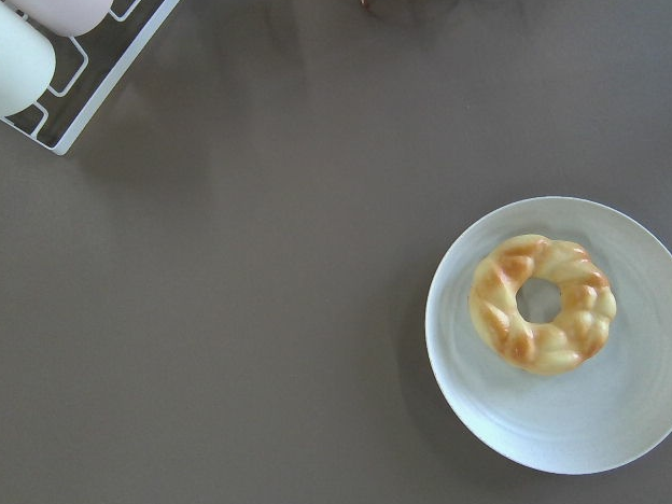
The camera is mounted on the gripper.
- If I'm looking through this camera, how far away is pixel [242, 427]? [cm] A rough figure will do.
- 38 cm
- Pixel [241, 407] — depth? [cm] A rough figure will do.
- 38 cm
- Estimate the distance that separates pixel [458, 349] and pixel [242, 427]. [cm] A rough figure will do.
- 17 cm
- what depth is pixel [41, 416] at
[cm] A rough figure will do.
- 39 cm
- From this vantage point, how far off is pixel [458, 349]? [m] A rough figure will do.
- 0.38 m
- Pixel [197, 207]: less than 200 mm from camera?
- no
